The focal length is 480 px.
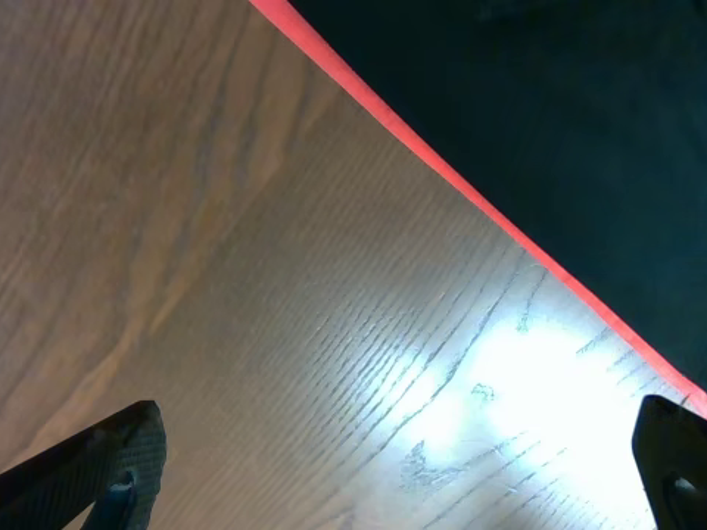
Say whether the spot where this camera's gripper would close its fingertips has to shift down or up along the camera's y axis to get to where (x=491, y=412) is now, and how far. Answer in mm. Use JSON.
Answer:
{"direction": "down", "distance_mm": 63}

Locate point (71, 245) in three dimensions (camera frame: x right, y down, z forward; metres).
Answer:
(-0.166, -0.012, 0.296)

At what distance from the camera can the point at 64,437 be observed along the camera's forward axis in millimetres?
335

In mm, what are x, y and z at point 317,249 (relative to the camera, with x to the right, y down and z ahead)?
(-20, -9, 286)

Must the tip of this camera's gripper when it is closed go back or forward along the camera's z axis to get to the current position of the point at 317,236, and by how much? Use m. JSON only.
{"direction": "forward", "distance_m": 0.190}

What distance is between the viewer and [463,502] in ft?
1.08

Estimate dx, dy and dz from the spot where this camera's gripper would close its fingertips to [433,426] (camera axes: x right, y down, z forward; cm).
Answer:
(4.6, 7.3, 22.0)

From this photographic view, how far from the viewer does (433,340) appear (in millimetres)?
298

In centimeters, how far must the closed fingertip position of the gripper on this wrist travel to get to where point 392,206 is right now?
19.4

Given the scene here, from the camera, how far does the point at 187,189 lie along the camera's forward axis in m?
0.28

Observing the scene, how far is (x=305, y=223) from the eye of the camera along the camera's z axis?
0.28 meters

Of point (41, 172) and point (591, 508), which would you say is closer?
point (41, 172)

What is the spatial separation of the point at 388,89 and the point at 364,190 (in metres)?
0.06

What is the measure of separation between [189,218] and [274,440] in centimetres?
15.6

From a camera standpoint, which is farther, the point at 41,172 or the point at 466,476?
the point at 466,476

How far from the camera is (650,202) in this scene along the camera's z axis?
0.26 meters

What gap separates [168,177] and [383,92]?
0.13 m

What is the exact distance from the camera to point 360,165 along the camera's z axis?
27.1 centimetres

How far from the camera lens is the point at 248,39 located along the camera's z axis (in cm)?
25.7

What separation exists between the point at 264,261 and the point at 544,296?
0.17 meters

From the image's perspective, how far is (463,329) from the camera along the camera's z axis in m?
0.29

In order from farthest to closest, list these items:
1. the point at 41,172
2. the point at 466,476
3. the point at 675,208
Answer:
1. the point at 466,476
2. the point at 41,172
3. the point at 675,208

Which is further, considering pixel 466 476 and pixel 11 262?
pixel 466 476

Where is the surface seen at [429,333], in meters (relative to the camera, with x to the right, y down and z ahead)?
(0.048, 0.043, 0.297)

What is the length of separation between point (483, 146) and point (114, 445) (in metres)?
0.23

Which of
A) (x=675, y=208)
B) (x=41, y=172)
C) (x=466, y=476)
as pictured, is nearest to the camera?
(x=675, y=208)

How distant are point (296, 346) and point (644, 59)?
0.843 feet
